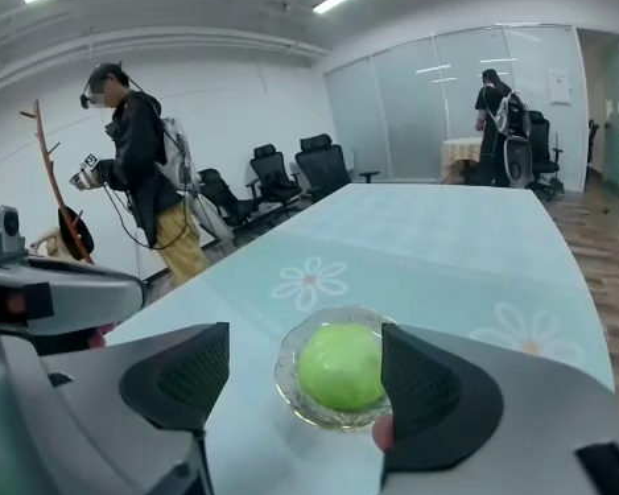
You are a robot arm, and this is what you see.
**dish visible? Answer yes or no.**
Yes.

**Estimate how far from the lens the spot at (219, 52) is.**
1.80m.

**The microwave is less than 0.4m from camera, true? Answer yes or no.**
I can't spot any microwave.

